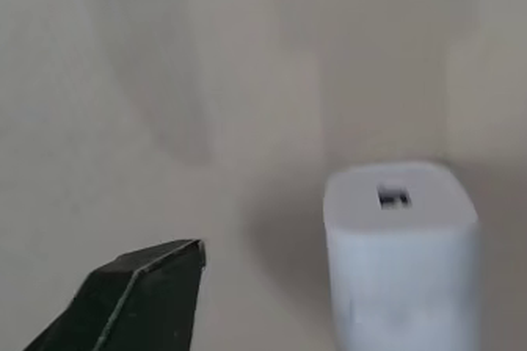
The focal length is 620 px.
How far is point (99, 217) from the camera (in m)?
0.123
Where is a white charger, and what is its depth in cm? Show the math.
Position in the image: (400, 323)
Edge pixels: (336, 342), (478, 328)
Apparent size = √((478 − 336)² + (342 − 328)²) = 143 px
Real size ≈ 2.2 cm
Distance = focal length × real size / apparent size = 620 × 2.2 / 143 = 9.5 cm
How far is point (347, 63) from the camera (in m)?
0.115
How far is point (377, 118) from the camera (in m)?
0.118
